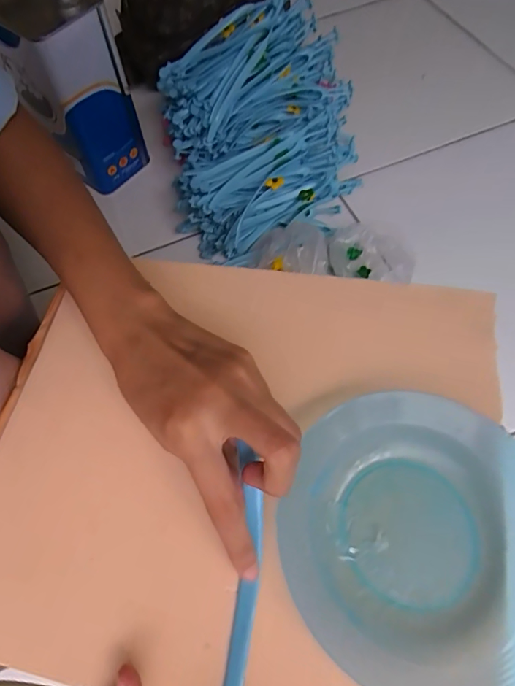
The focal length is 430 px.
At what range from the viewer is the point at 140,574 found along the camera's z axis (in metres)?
0.23

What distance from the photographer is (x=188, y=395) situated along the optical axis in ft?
0.69

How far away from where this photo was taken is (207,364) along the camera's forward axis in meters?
0.22

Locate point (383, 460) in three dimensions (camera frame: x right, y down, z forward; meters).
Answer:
(0.066, 0.062, 0.245)

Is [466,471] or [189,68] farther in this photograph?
[189,68]

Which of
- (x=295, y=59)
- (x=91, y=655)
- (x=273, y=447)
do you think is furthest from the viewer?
(x=295, y=59)

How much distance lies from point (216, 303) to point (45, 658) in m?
0.21

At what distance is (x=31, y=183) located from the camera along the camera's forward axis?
0.26 metres

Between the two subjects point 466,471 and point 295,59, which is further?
point 295,59

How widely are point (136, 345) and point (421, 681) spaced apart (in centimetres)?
19.8

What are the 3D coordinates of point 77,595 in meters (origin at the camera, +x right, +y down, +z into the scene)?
(-0.094, 0.129, 0.230)

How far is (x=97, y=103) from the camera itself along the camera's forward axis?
0.52 meters

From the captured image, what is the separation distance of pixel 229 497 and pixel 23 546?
123 mm

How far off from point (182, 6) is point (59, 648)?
749 millimetres

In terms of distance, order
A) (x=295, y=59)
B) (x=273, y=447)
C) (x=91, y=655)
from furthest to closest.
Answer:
(x=295, y=59) > (x=91, y=655) > (x=273, y=447)

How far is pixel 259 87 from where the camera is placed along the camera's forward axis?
55.0 centimetres

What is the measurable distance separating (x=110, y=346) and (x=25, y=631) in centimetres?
14.6

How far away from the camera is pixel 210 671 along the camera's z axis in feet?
0.70

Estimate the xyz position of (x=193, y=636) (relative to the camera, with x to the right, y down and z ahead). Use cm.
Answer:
(-3.2, 14.0, 22.1)

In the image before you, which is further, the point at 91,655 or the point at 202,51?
the point at 202,51

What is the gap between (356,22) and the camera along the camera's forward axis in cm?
80.4

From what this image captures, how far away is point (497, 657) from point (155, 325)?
0.22 m

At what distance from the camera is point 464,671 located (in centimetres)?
20.5
